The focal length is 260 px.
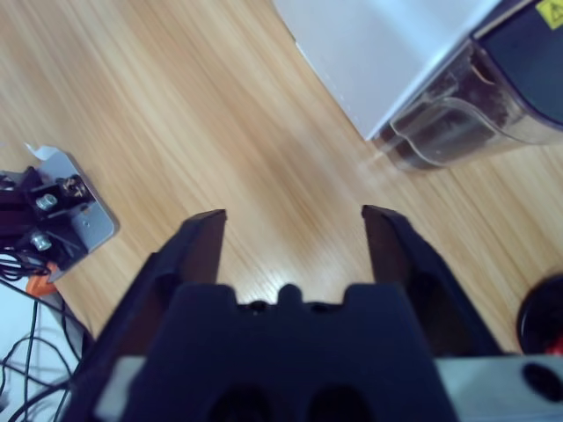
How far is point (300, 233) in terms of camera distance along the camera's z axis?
279 millimetres

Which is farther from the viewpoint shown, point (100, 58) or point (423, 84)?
point (100, 58)

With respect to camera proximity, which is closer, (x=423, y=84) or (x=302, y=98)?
(x=423, y=84)

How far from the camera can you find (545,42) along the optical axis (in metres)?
0.10

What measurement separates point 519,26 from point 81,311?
0.42 m

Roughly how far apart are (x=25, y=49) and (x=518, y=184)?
565mm

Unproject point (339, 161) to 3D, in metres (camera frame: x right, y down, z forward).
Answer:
(0.052, -0.065, 0.273)

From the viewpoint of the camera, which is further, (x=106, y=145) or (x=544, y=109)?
(x=106, y=145)

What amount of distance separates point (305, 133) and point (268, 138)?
3.9cm

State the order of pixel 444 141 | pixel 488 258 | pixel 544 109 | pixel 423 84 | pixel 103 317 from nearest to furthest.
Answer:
1. pixel 544 109
2. pixel 423 84
3. pixel 444 141
4. pixel 488 258
5. pixel 103 317

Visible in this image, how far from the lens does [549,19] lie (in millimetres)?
101

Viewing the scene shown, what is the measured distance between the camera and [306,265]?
0.28m

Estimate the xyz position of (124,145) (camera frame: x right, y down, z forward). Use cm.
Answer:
(-17.9, -8.5, 28.3)

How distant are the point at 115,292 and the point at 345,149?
0.30 meters

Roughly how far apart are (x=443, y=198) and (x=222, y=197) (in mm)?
232

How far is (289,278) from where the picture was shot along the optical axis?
282 mm

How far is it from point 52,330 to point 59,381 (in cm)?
6.4

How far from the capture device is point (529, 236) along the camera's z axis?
0.27 metres

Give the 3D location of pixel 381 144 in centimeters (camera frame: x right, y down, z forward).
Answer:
(9.1, -7.8, 25.7)

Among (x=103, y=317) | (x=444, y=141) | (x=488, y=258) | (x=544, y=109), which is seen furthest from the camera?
(x=103, y=317)

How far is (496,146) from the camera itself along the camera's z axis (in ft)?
0.49

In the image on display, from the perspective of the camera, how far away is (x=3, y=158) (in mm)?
292

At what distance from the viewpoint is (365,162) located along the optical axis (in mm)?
271
